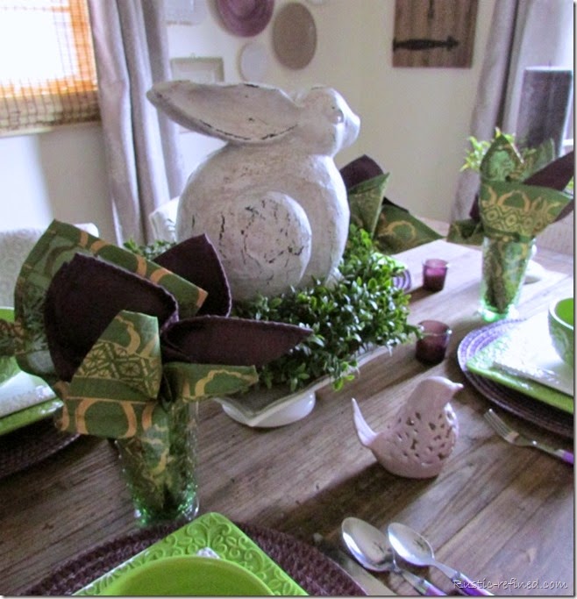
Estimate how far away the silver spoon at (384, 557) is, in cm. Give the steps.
Edge pixels: (346, 517), (427, 596)
Real span across the line of sight ≈ 9.9 cm
Span in the image = √((427 − 346)² + (596 − 517)²) = 113 px
Focal length ≈ 550 px
Distance from the camera = focal length × real span ÷ span in the image = 550 × 9.9 ÷ 113 = 48.2 cm
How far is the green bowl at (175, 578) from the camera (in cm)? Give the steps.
Edge pixels: (101, 591), (271, 591)
Real span across the line of sight ≈ 10.3 cm
Span in the image = 271 − 101 = 170 px
Distance from the camera = focal length × real span ÷ span in the image = 550 × 10.3 ÷ 170 = 33.3 cm
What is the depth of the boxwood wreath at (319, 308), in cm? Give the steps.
Edge pixels: (258, 386), (406, 291)
Real span across the line of sight ≈ 20.6 cm
Span in the image = √((406 − 258)² + (386 − 291)²) = 176 px
Distance from the camera = focal length × real span ÷ span in the image = 550 × 20.6 ÷ 176 = 64.4 cm
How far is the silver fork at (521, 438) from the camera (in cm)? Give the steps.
Edge pixels: (484, 417), (573, 464)
Real span across the line of sight ≈ 11.5 cm
Span in the image = √((573 − 484)² + (464 − 417)²) = 101 px
Distance from the camera = focal length × real span ÷ span in the image = 550 × 11.5 ÷ 101 = 62.6 cm
